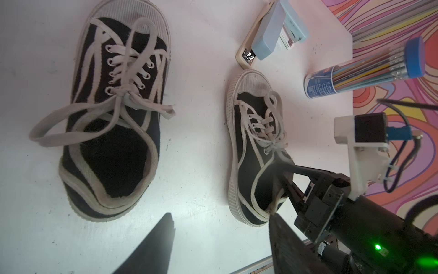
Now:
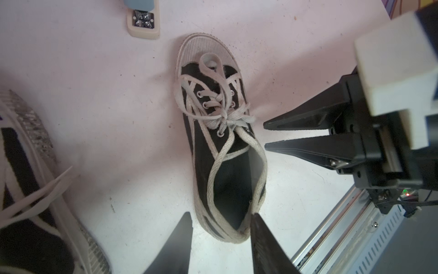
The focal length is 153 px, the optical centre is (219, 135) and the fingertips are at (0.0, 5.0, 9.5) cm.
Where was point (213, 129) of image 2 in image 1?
[261, 147]
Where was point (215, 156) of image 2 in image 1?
[262, 166]
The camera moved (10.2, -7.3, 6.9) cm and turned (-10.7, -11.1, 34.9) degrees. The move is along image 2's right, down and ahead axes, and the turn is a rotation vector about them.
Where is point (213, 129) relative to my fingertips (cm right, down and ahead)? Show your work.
In image 1: (261, 147)
Lens distortion: small
With the camera's turn undone = (261, 147) rotated by (10.7, 11.1, -34.9) degrees = (285, 82)
Parallax in x = 285 − 213 = 72 px
Pixels from centre = 285 − 219 = 66 px
Depth = (focal length × move right − pixels from centre × move ahead) ÷ parallax = (153 × 10.2 − 66 × 6.9) ÷ 72 = (1560.6 − 455.4) ÷ 72 = 1105.2 ÷ 72 = 15.4 cm
Right of the camera = (x − centre x) × depth ÷ focal length = (213 − 219) × 15.4 ÷ 153 = -0.6 cm
Down from the camera = (y − centre y) × depth ÷ focal length = (129 − 135) × 15.4 ÷ 153 = -0.6 cm
Offset = (right, down, depth) − fingertips = (-0.6, -0.6, 15.4) − (0.0, 5.0, 9.5) = (-0.6, -5.6, 5.9) cm
Would the fingertips close on that exact spot? no
